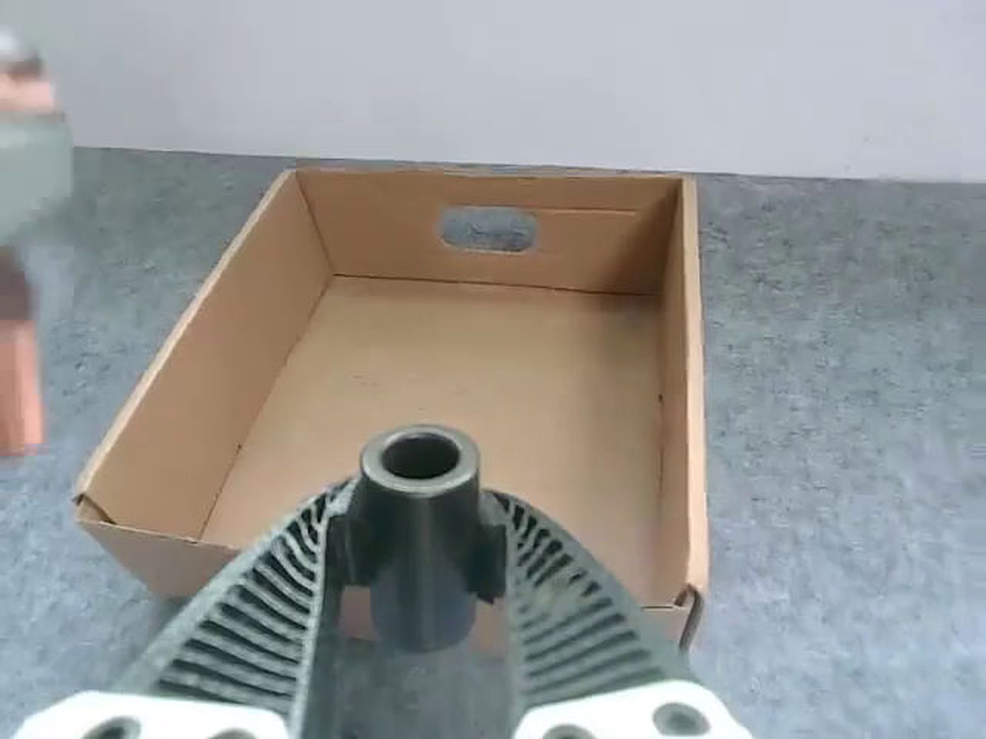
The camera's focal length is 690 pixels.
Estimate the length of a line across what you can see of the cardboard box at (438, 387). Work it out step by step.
Real span: about 18.5 cm
Edge pixels: (154, 360), (702, 413)
Apparent span = sqrt((702 - 154)^2 + (413 - 360)^2) = 551 px
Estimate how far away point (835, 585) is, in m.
0.237
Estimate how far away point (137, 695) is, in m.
0.075
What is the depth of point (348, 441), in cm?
29.6
